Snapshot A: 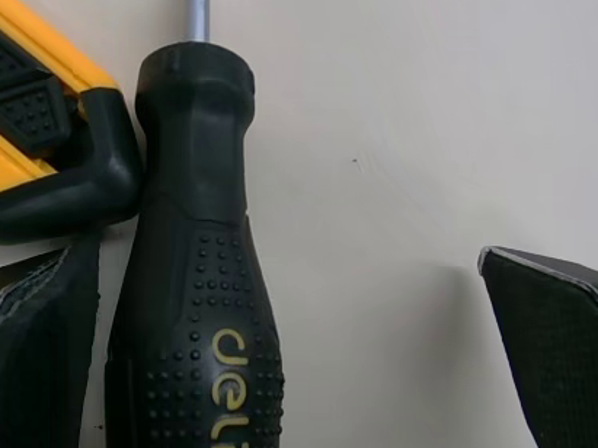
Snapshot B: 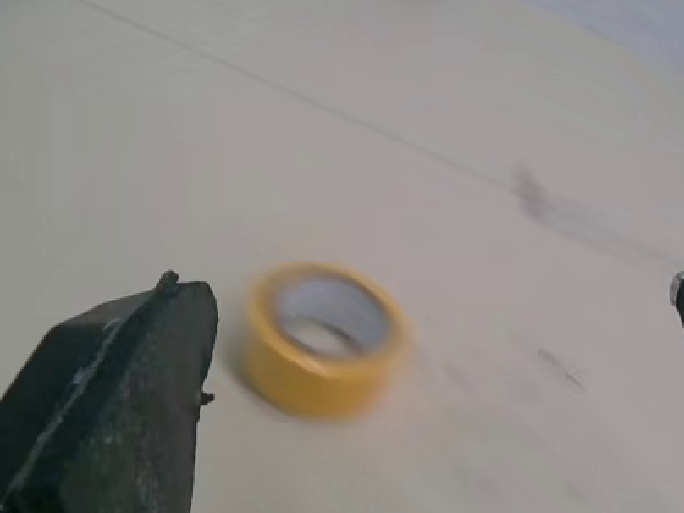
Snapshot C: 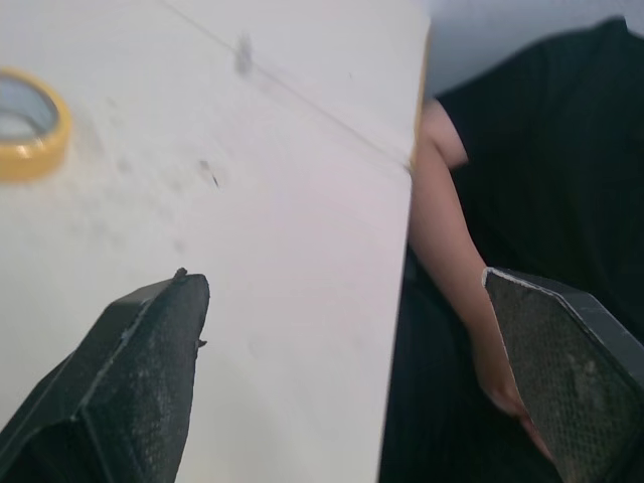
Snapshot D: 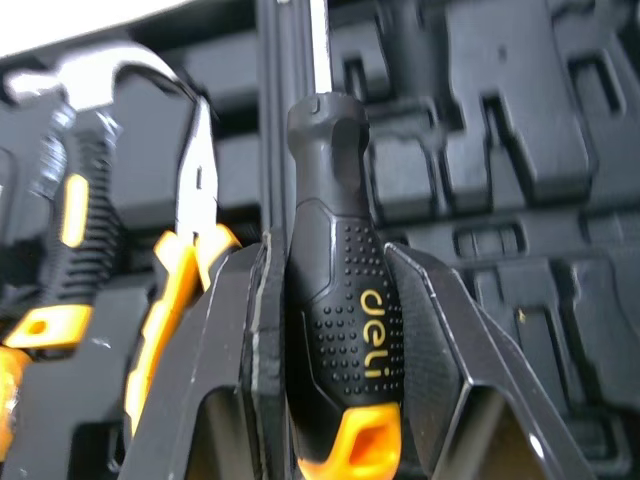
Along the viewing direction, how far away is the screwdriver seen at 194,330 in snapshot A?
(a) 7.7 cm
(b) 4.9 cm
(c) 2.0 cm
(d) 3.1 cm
a
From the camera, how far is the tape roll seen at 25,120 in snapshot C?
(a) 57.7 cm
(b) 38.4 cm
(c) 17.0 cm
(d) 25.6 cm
c
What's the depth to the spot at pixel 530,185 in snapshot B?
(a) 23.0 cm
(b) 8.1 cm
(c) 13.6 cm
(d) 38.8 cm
d
